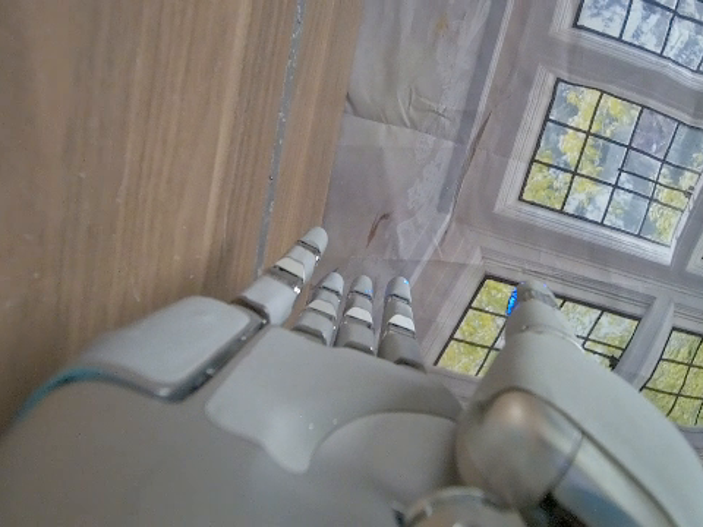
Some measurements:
0.2 m: is the surface at <639, 284> farther than that from the camera? Yes
Are the camera and the surface at <475, 87> less than 0.8 m apart? Yes
Tell me how far it is between the surface at <488, 161> and the surface at <545, 281>. Answer in a sentence. The surface at <545, 281> lies at a distance from the surface at <488, 161> of about 0.199 m.
Tell me the distance from the camera to the surface at <549, 73>. Answer in a sentence. The camera is separated from the surface at <549, 73> by 0.450 m.
Depth to the surface at <488, 161>, please. Answer in a sentence. The distance between the lens and the surface at <488, 161> is 0.476 m.
Would you say the surface at <545, 281> lies more than 1 m from where the camera is? No
